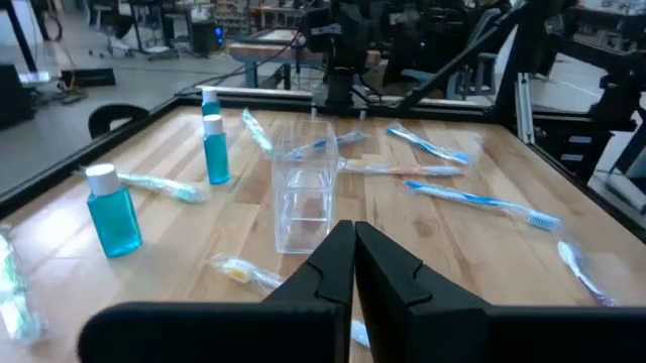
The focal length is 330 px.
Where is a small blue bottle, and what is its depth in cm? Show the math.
Location: (111, 207)
Opposite edges: (96, 164), (126, 253)
Size in pixels = √((126 - 96)² + (253 - 164)²) = 94 px
True size ≈ 9.2 cm
Depth = focal length · true size / size in pixels = 330 · 9.2 / 94 = 32.3 cm
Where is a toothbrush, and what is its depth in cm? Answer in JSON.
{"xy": [546, 222], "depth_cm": 38.0}
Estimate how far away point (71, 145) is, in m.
2.50
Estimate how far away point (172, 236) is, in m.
0.35
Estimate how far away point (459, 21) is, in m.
1.49
